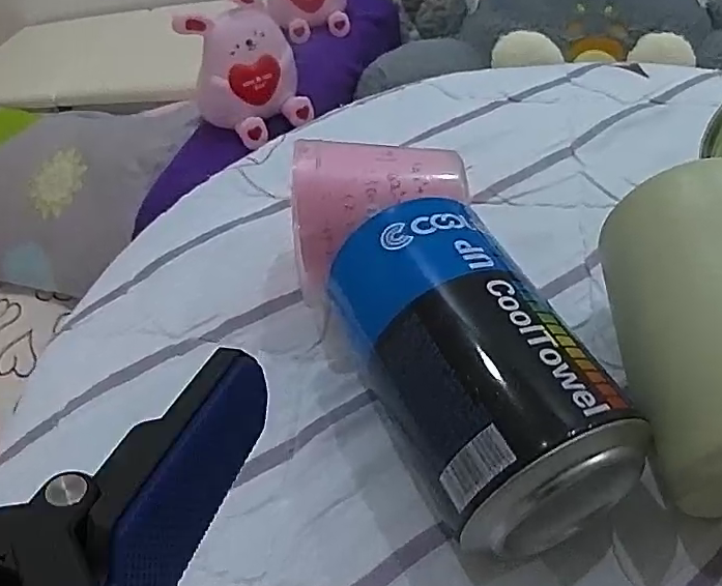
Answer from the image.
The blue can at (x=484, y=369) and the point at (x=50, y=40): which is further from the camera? the point at (x=50, y=40)
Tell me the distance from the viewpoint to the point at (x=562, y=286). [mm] 258 millimeters
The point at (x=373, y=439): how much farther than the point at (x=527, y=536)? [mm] 60 millimeters
